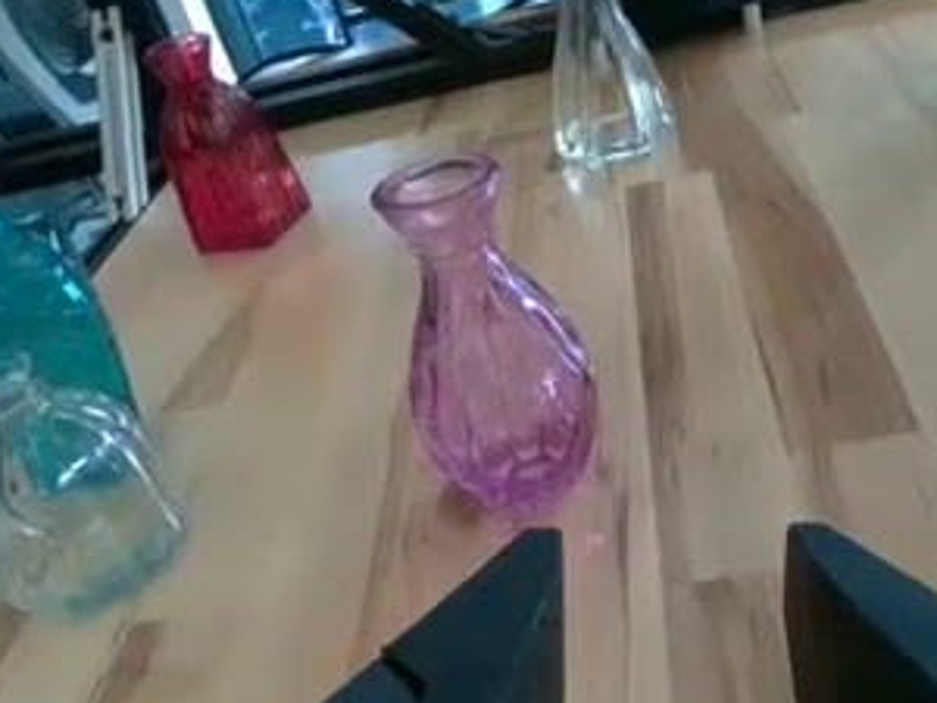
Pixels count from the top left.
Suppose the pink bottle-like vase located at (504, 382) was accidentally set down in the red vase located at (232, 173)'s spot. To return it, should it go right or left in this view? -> right
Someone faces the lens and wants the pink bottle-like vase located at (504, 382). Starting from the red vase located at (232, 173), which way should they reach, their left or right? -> left
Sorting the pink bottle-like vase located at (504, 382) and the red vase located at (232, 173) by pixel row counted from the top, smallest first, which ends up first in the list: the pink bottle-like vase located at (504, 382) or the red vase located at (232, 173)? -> the red vase
